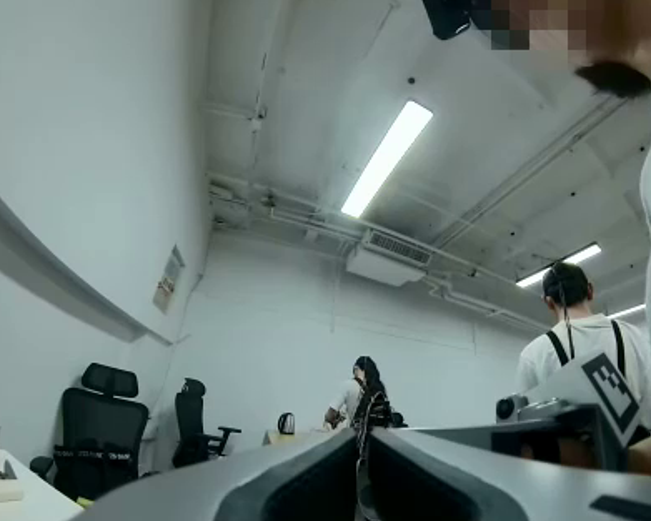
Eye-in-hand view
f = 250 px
the point at x=380, y=178 distance from viewpoint	2.15 m
camera range to the point at x=270, y=348	2.92 m
closest between the point at x=525, y=278 and the point at x=487, y=365	The point at x=525, y=278
straight-line distance the point at x=270, y=348 to the point at x=586, y=233	4.92 m
distance camera to the point at x=586, y=233	2.69 m
closest between the point at x=287, y=172 and the point at x=247, y=152	The point at x=247, y=152
